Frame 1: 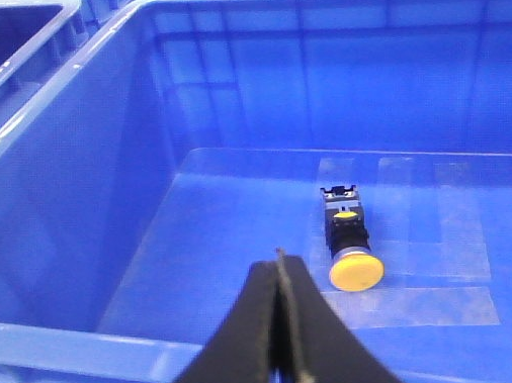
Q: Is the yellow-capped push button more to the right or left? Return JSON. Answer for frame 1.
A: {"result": "right"}
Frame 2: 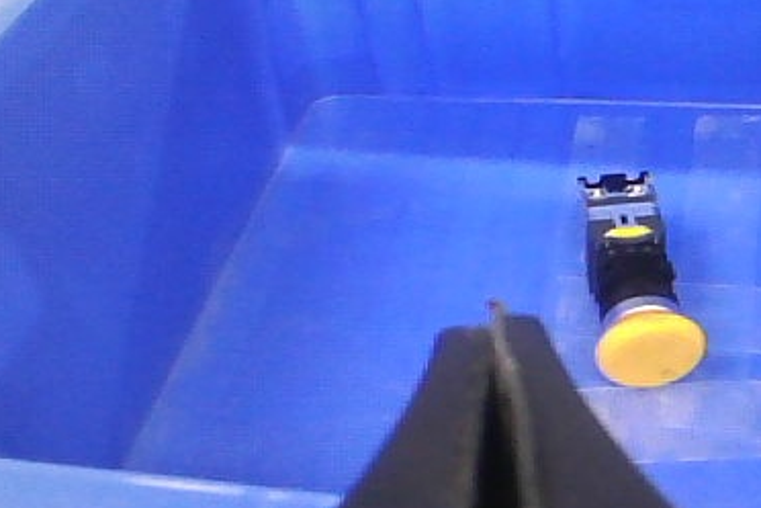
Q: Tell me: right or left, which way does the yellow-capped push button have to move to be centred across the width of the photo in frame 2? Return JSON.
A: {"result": "left"}
